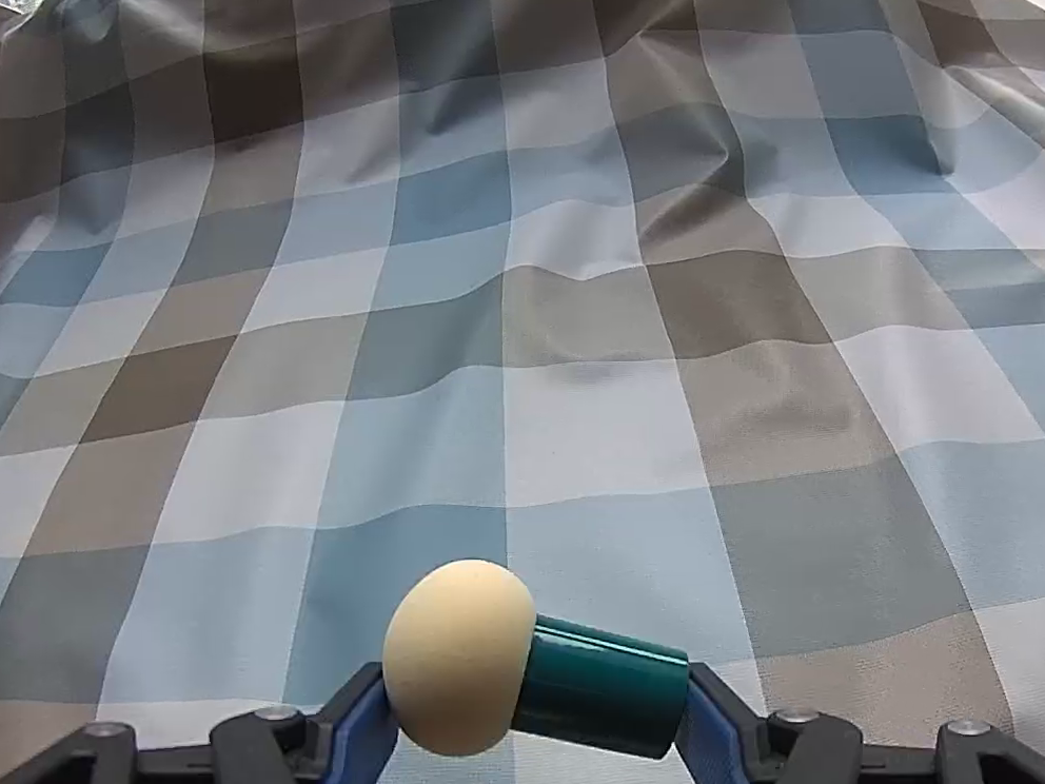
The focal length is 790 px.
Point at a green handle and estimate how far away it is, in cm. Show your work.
Pixel: (603, 689)
Endpoints: (526, 672), (684, 708)
Size in the image = sqrt((684 - 526)^2 + (708 - 672)^2) = 162 px
Physical size: about 2.8 cm
Distance from the camera = focal length * physical size / size in the image = 790 * 2.8 / 162 = 13.7 cm
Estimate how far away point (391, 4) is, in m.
0.413
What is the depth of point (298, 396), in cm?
29.2
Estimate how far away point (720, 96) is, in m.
0.384
